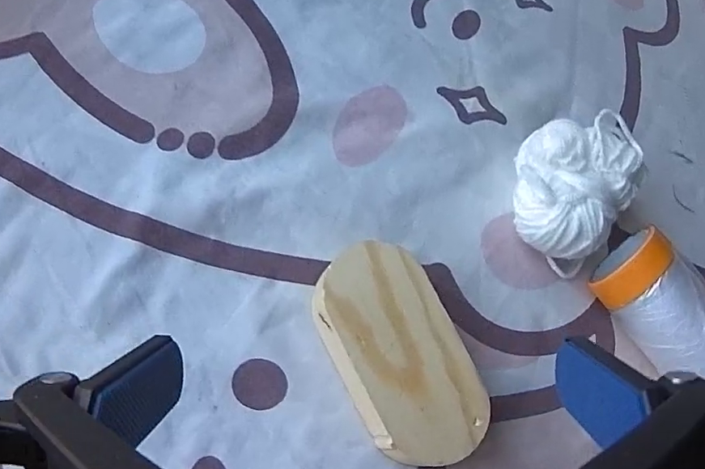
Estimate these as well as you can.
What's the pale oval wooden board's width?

About 4.7 cm across.

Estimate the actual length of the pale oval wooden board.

About 9.1 cm.

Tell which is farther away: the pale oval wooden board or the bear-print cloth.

The more distant is the bear-print cloth.

